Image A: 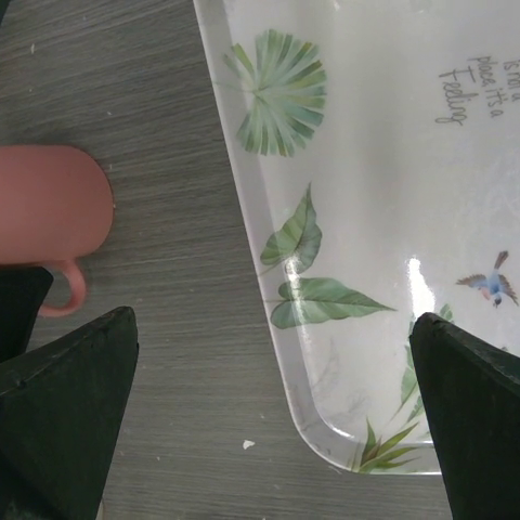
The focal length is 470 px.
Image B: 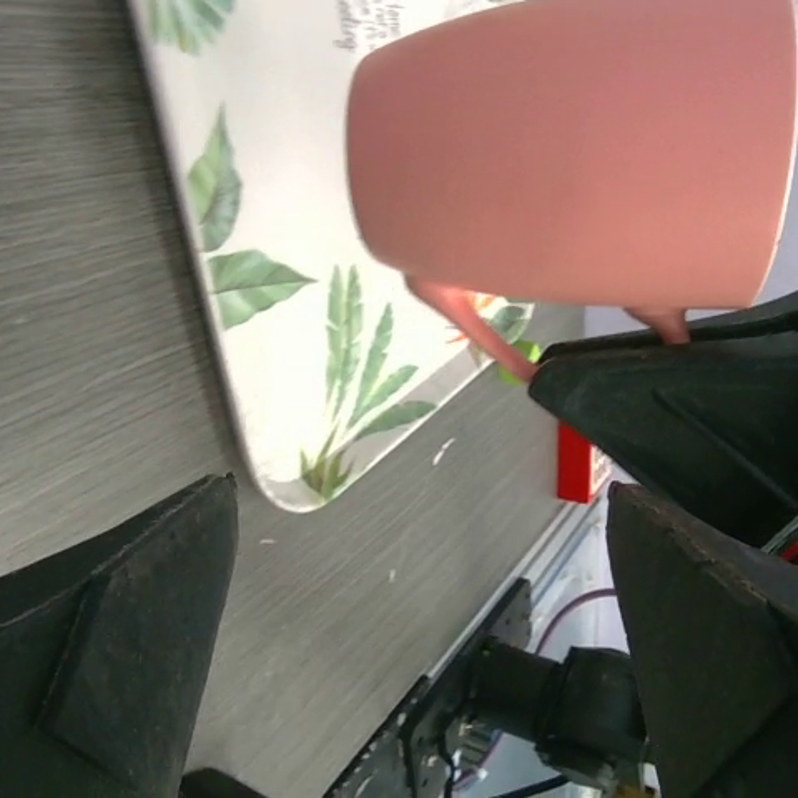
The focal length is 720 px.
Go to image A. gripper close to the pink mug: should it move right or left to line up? Left
